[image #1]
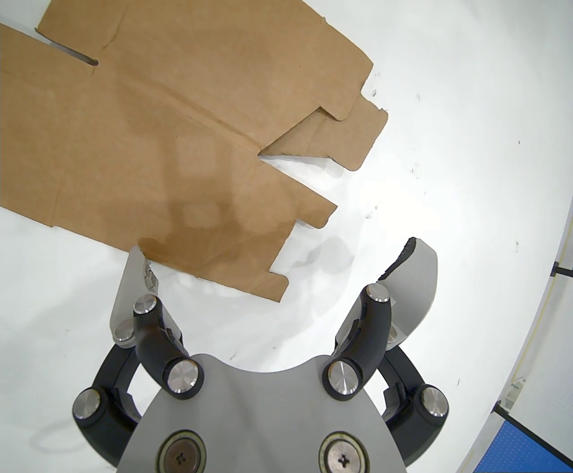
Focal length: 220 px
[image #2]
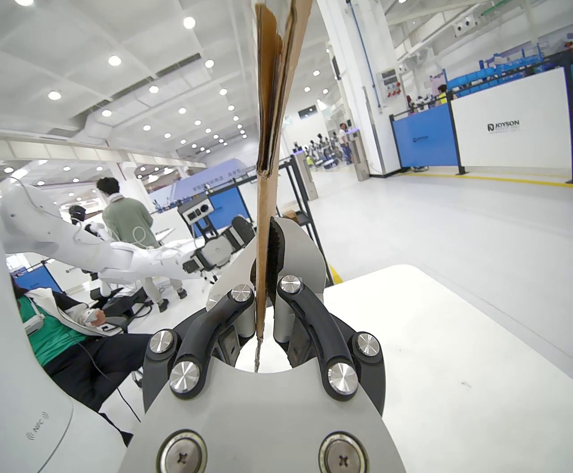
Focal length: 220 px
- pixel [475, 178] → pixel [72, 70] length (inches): 226.4
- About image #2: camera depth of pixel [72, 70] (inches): 111.4
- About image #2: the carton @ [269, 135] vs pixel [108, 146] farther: pixel [108, 146]
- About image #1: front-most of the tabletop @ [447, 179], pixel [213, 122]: pixel [213, 122]
